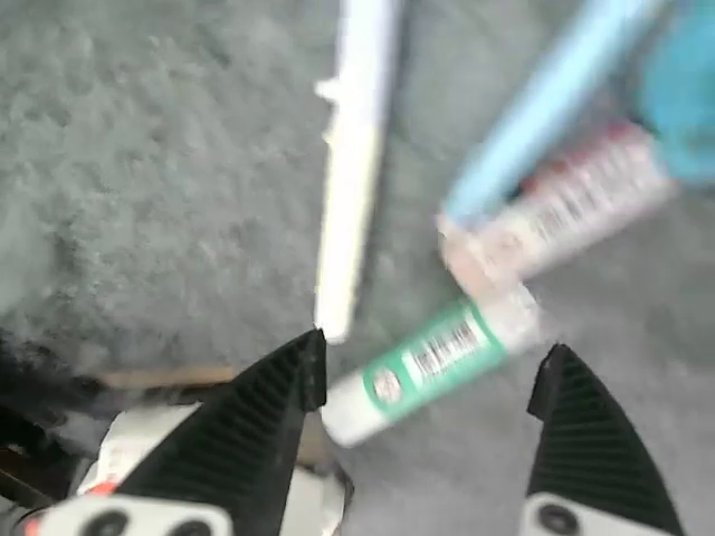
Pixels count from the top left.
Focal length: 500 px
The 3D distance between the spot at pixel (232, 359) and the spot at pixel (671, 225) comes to 14.7 cm.
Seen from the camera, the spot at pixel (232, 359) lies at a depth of 18.1 cm.
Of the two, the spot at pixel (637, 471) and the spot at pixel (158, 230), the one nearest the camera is the spot at pixel (637, 471).
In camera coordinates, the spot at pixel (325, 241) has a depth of 15.2 cm.
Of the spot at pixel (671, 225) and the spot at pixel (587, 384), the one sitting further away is the spot at pixel (671, 225).
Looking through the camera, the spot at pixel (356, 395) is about 16.1 cm away.
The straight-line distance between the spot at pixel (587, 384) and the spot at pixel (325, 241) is 8.1 cm.
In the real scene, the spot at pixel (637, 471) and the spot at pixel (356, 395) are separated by 9.0 cm, point to point.
